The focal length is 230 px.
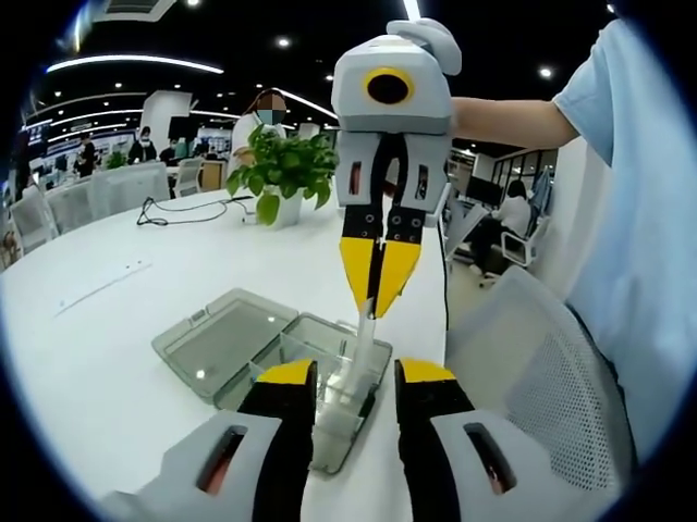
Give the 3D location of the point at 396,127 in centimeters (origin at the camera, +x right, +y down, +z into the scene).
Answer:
(2.9, -8.9, 13.5)

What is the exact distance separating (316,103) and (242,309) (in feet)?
17.97

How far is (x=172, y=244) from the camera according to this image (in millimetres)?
441

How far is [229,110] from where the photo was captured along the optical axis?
12.741ft

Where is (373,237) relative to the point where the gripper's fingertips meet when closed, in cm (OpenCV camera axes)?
(0.8, -7.1, 1.9)

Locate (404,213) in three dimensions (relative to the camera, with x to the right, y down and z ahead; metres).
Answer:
(0.030, -0.027, 0.132)

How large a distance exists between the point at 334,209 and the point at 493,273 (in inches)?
92.15

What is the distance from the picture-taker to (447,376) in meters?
0.08

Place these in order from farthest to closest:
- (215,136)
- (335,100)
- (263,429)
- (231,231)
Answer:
(215,136) > (231,231) > (335,100) > (263,429)

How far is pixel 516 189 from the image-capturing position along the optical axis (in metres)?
2.15

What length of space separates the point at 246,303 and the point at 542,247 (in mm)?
2715

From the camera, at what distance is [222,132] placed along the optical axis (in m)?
3.92

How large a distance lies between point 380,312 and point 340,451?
0.15 m

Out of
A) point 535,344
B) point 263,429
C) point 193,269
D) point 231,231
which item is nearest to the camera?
point 263,429

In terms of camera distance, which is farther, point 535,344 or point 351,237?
point 535,344

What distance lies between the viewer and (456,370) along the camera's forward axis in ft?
0.92

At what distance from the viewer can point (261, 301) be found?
0.29 meters

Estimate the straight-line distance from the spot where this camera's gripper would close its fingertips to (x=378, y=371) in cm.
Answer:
11.1

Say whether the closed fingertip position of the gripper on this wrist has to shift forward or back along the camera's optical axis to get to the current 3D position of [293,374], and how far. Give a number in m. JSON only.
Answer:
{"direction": "back", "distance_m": 0.026}

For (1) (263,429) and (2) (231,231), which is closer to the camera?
(1) (263,429)

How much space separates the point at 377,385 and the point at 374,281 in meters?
0.12

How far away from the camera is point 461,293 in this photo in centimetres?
209.6

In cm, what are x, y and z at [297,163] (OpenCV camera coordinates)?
(-15.3, -26.1, 57.3)

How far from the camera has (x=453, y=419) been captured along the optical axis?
0.178 feet

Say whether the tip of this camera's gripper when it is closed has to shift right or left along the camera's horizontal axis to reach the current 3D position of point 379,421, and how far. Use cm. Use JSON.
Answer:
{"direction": "right", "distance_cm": 2.3}

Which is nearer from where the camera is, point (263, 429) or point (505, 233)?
point (263, 429)

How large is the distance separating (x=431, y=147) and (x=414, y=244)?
0.227ft
